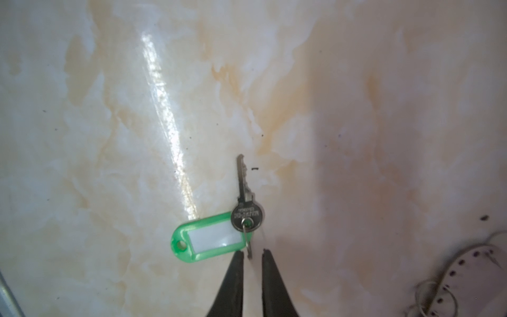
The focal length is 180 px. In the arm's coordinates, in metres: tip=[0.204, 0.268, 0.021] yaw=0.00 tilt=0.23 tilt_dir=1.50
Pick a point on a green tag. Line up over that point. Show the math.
Green tag: pixel (211, 239)
Going straight down, the gripper lands at: (249, 242)
Error right in the picture ≈ -0.022 m
Error up in the picture ≈ 0.003 m
Picture right, in the arm's axes = (cos(yaw), sin(yaw)) = (cos(0.00), sin(0.00)) = (1.000, 0.000)
Picture up, in the arm's axes = (-sin(yaw), cos(yaw)) = (0.000, 1.000)
Move = error right × picture right + error up × picture up = -0.022 × (1.000, 0.000) + 0.003 × (0.000, 1.000) = (-0.022, 0.003) m
Target = tip + move = (0.204, 0.268) + (-0.022, 0.003) = (0.182, 0.271) m
Distance to move = √((-0.022)² + 0.003²) = 0.022 m
Lined up before moving (within 0.02 m)? 0.022 ≥ 0.02, so no
